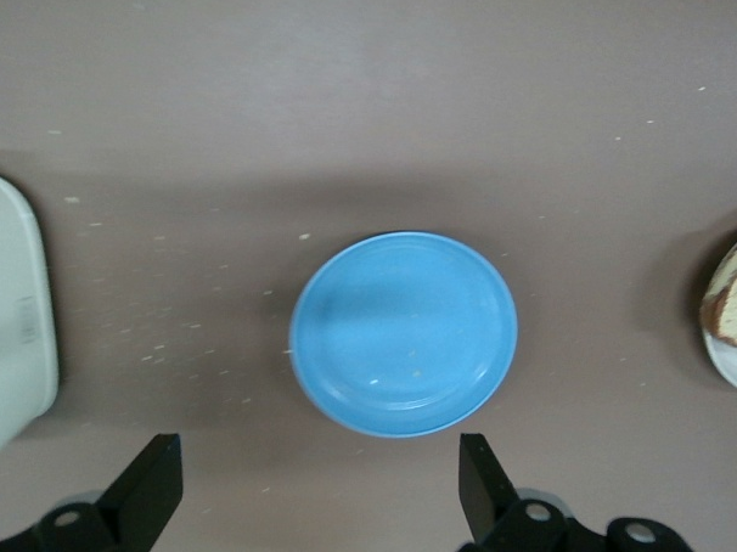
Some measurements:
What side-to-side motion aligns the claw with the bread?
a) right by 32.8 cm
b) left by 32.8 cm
a
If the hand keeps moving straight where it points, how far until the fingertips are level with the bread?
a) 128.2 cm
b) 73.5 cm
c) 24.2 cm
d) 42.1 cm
c
